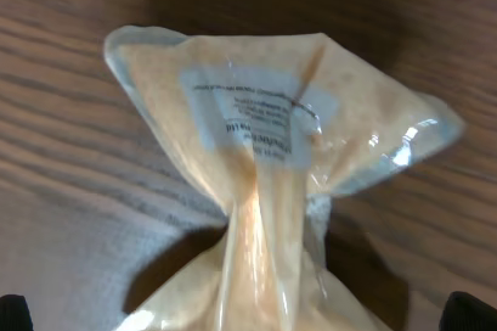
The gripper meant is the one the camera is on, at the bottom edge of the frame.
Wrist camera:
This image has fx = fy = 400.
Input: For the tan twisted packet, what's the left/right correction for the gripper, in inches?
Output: 1.0 to the right
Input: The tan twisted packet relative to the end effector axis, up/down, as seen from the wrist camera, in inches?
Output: 1.1 up
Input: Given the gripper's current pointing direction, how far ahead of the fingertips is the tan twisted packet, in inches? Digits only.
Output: 2.5
